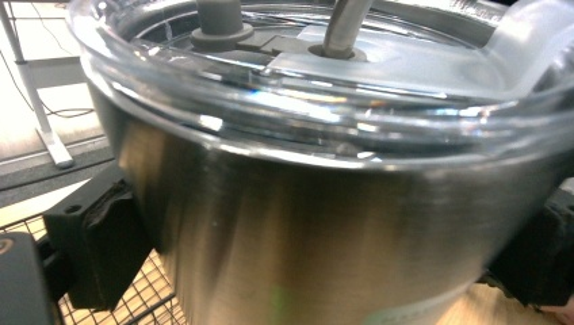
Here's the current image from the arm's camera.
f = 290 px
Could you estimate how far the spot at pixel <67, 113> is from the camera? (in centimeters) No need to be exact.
175
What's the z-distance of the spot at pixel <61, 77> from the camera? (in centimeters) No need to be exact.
158
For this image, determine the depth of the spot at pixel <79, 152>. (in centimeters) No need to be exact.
154
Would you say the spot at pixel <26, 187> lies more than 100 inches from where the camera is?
No
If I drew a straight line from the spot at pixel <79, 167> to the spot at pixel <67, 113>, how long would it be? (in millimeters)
541
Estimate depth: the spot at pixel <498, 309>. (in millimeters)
326
